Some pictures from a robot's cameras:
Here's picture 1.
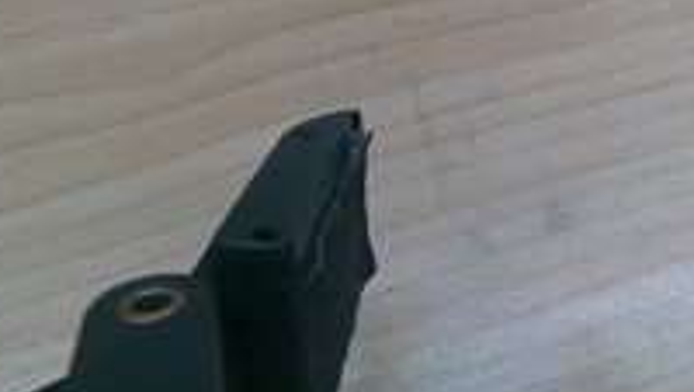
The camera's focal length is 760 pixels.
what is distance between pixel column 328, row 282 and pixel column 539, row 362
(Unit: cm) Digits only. 6.5
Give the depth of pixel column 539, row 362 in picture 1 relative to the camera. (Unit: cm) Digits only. 13.5
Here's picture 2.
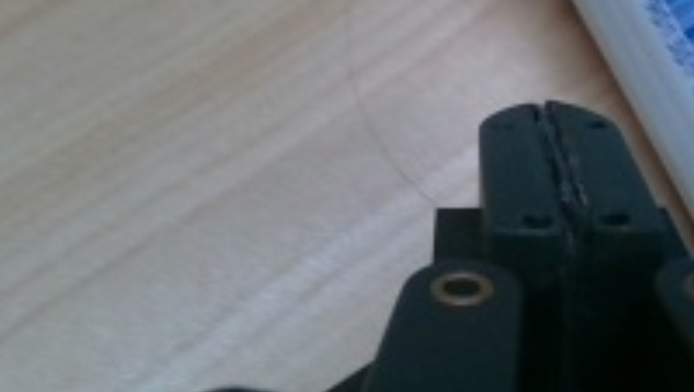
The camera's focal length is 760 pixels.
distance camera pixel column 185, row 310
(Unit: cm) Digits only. 12.8
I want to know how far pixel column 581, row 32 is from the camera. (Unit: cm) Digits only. 13.6
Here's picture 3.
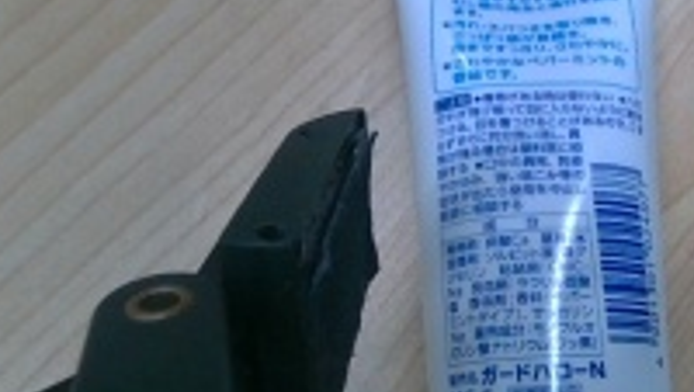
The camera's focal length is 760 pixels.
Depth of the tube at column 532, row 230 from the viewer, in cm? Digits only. 12.7
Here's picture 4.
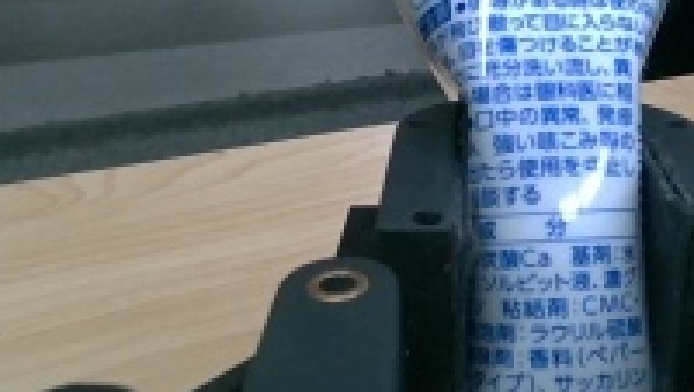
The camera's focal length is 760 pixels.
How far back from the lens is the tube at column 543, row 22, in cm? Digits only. 8.9
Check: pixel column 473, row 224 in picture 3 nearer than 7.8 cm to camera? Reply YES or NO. NO
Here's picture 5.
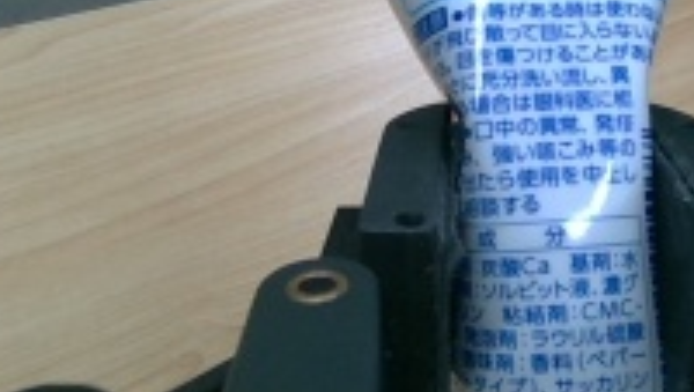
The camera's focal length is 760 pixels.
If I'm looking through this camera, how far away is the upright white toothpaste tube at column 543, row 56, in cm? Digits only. 8.8
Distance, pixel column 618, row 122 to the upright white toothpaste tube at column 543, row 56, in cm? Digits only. 1.2
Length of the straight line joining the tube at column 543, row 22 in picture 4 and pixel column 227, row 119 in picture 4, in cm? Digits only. 127.9
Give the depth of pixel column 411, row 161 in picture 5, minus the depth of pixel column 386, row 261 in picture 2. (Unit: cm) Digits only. -3.9
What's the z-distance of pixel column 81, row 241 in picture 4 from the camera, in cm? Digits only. 37.7
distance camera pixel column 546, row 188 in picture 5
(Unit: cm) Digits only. 8.6
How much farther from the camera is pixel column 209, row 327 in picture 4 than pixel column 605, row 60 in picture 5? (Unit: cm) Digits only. 25.6
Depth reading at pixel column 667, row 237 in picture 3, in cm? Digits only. 15.2
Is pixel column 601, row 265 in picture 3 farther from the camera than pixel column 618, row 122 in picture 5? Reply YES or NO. YES
